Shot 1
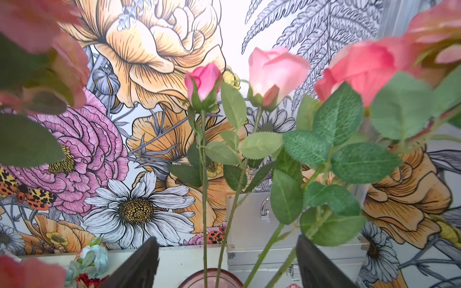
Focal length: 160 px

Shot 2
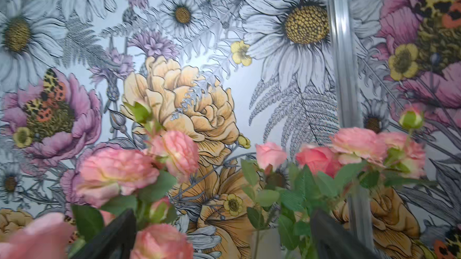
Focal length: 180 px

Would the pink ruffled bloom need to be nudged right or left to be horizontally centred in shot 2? Left.
